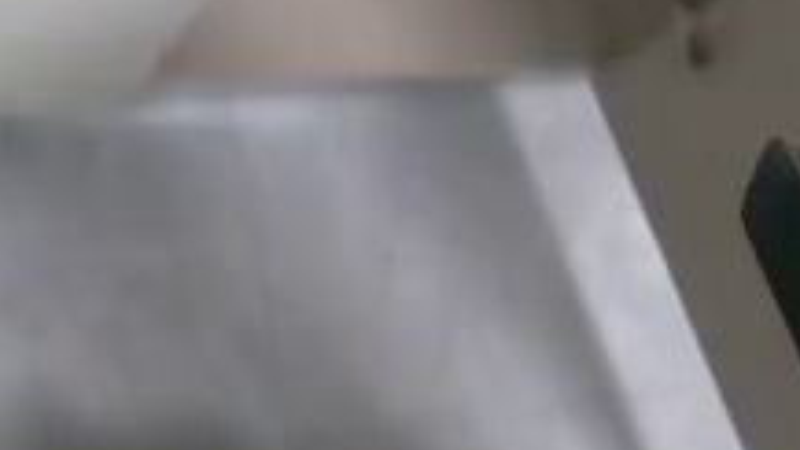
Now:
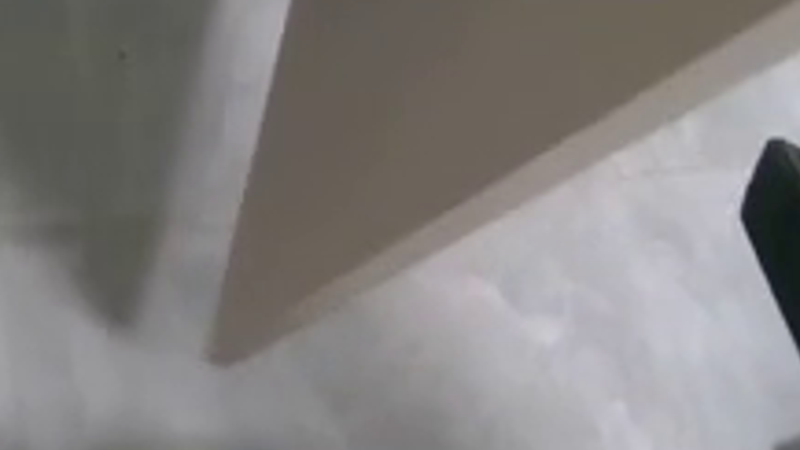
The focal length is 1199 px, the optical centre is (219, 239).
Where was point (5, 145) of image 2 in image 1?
[290, 362]
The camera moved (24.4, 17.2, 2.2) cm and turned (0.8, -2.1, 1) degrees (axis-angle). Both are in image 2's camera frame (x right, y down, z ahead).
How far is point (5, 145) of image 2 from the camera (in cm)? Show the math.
In image 1: (290, 362)
Lens distortion: small
With the camera's turn undone = (290, 362) rotated by (-0.8, 2.1, -1) degrees = (337, 378)
Parallax in x = 337 - 5 = 332 px
Pixels from centre = 337 - 219 = 118 px
Depth = (focal length × move right - pixels from centre × move ahead) / parallax = (1199 × 24.4 - 118 × 2.2) / 332 = (29255.6 - 259.6) / 332 = 28996 / 332 = 87.3 cm
